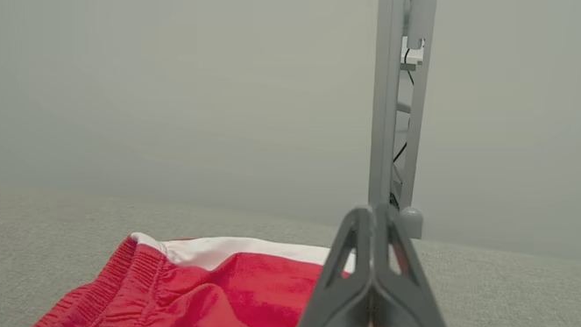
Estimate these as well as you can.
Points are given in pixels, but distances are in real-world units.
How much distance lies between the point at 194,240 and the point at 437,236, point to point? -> 19.1 in
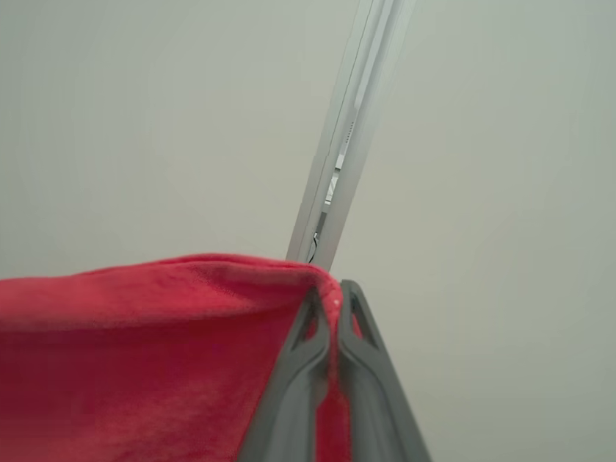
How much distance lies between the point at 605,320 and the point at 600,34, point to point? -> 17.1 in
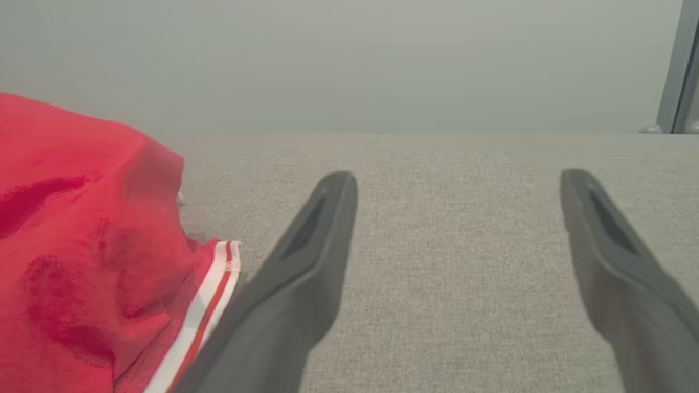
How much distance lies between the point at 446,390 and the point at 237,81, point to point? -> 23.1 in
